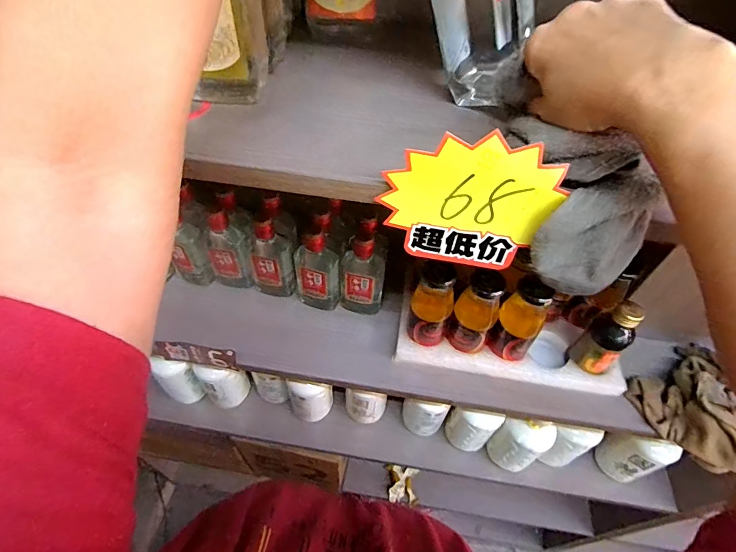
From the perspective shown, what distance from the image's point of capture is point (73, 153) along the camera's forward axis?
147mm

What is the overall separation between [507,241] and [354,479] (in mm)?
945

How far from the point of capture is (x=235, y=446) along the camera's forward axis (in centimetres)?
85.5

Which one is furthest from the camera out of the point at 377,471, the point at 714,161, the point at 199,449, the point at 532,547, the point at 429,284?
the point at 532,547

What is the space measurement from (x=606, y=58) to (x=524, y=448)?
603 millimetres

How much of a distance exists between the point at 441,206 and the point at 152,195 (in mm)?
178

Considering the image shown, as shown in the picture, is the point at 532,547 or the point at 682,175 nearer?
the point at 682,175

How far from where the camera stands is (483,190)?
0.262 metres

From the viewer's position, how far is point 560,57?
0.787 feet

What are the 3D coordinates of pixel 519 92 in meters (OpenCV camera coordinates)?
(0.111, -0.135, 0.299)

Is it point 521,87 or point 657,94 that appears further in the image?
point 521,87

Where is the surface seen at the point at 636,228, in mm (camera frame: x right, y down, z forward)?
(167, -30, 253)

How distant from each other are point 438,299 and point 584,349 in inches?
7.73

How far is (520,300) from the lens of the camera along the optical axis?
1.578 ft

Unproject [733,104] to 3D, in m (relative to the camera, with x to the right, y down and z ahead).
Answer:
(0.169, -0.080, 0.190)

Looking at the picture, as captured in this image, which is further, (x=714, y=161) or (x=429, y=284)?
(x=429, y=284)

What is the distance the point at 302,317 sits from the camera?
593 mm

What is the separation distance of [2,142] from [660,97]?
0.913 feet

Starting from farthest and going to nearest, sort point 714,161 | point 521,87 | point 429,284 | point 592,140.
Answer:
point 429,284 > point 521,87 > point 592,140 > point 714,161

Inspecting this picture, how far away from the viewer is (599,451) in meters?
0.766

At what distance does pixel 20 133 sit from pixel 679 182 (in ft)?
0.926

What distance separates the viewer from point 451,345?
0.533 meters

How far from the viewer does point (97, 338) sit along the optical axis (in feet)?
0.492
